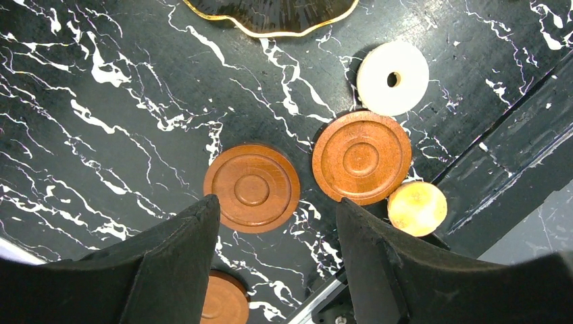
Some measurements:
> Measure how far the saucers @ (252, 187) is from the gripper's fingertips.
I'd put it at 18.9 centimetres.
